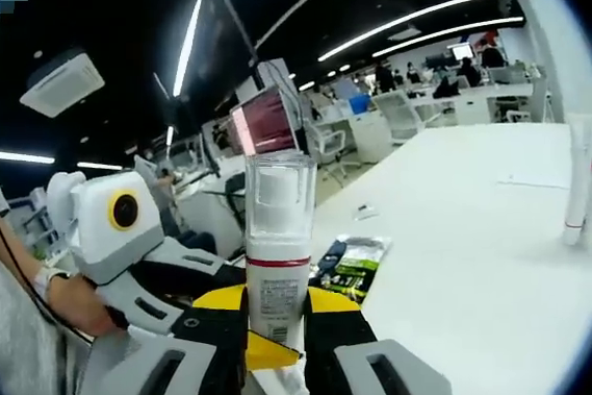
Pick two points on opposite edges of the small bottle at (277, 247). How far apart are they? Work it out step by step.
Real span ≈ 2.7 cm
Endpoints: (247, 247), (310, 249)
Span in pixels = sqrt((310 - 247)^2 + (249 - 247)^2) = 63 px
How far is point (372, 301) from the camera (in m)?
0.241
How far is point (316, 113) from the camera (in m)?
3.803
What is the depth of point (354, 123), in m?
2.708
